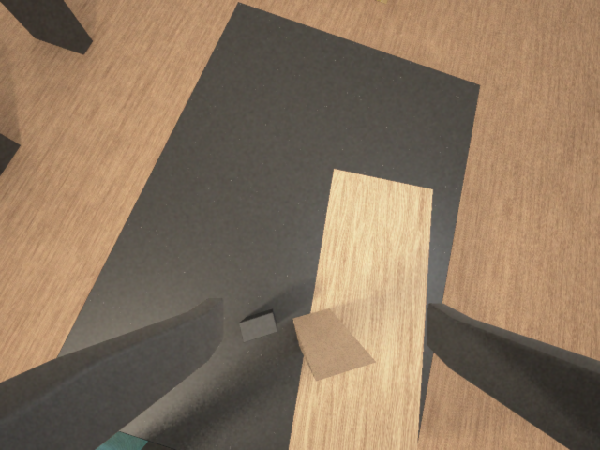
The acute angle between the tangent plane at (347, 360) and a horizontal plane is 76°.
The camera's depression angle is 75°.
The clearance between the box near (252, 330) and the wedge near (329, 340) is 3.1 centimeters.
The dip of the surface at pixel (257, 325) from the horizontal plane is 0°.
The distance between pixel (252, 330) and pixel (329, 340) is 11.6 centimeters.
